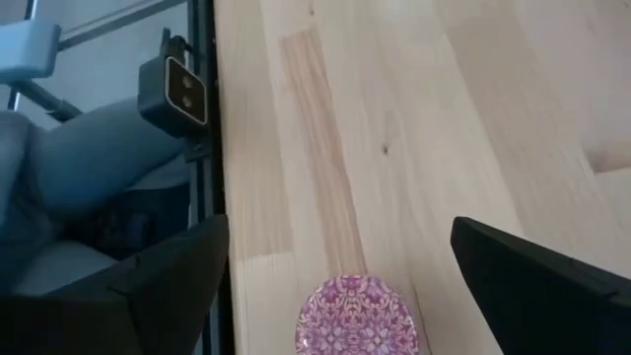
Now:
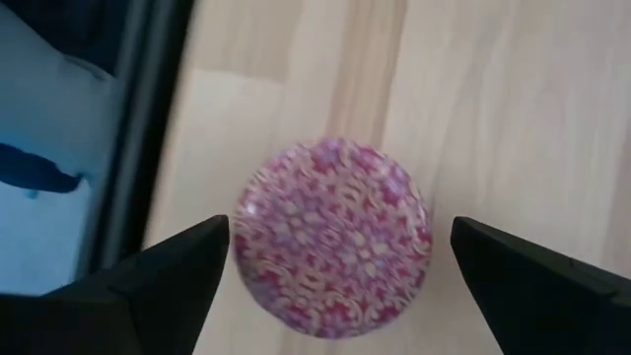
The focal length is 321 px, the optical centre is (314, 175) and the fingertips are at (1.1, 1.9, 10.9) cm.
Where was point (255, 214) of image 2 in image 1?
[307, 344]
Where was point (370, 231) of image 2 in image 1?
[373, 324]
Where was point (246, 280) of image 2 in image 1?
out of view
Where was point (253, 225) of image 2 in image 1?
[308, 351]
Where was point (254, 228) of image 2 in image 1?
[310, 352]
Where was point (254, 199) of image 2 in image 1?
[303, 335]
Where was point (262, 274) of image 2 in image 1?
out of view
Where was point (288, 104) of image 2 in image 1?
[300, 261]
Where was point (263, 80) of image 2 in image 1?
[280, 252]
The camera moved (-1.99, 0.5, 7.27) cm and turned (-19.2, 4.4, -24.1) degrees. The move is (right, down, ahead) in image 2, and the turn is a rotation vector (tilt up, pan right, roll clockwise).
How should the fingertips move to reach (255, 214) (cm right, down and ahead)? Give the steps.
Match in image 1: (307, 344)
Lens distortion: small, but the shift is too small to rely on once the turn is undone
Estimated depth ≈ 9.1 cm
Right of the camera = (x - centre x) · depth / focal length = (255 - 314) · 9.1 / 321 = -1.7 cm
Down from the camera = (y - centre y) · depth / focal length = (214 - 175) · 9.1 / 321 = 1.1 cm
From the fingertips = (right, down, depth) - fingertips = (-1.7, 1.1, 9.1) - (1.1, 1.9, 10.9) = (-2.8, -0.8, -1.8) cm
Would closing now pinch that exact spot? maybe
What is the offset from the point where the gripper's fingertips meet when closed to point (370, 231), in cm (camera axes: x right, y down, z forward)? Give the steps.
Match in image 1: (373, 324)
Lens distortion: small
Without the rotation = (373, 324) rotated by (19.2, -4.4, 24.1) degrees = (306, 214)
Disparity in x = 306 - 370 = -64 px
Pixels from centre = 306 - 314 = -8 px
Depth = (focal length · move right - pixels from centre · move ahead) / disparity = (321 · (-1.99) - (-8) · 7.27) / (-64) = (-638.79 - (-58.16)) / (-64) = -580.63 / (-64) = 9.1 cm
Right of the camera = (x - centre x) · depth / focal length = (370 - 314) · 9.1 / 321 = 1.6 cm
Down from the camera = (y - centre y) · depth / focal length = (231 - 175) · 9.1 / 321 = 1.6 cm
From the fingertips = (right, down, depth) - fingertips = (1.6, 1.6, 9.1) - (1.1, 1.9, 10.9) = (0.5, -0.3, -1.8) cm
Would closing now pinch that exact spot? yes
